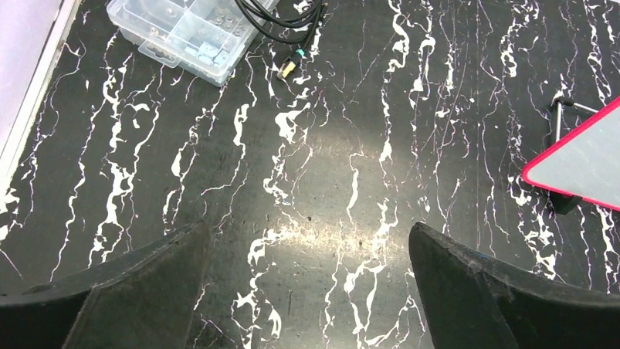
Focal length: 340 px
### What left-right shift would put the TCP in line with the whiteboard located at [591, 167]?
31.6 centimeters right

### Would the whiteboard located at [591, 167] remain out ahead of the end effector after it moves 41 centimeters forward? Write 1 for yes and 0 for no.
0

